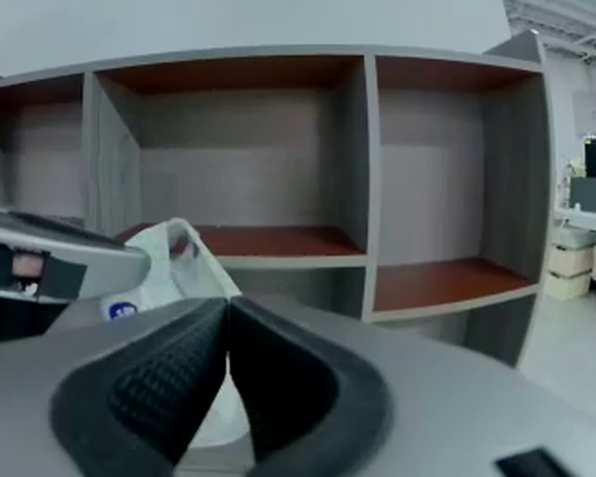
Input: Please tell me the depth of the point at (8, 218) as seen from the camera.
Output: 93 millimetres.
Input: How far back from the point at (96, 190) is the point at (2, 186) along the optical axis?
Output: 71 millimetres.
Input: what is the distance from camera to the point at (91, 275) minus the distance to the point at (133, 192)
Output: -232 millimetres.
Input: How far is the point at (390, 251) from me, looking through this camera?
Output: 446 millimetres.
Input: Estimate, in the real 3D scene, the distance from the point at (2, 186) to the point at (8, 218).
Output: 461 millimetres.
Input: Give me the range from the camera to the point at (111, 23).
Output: 289 millimetres.
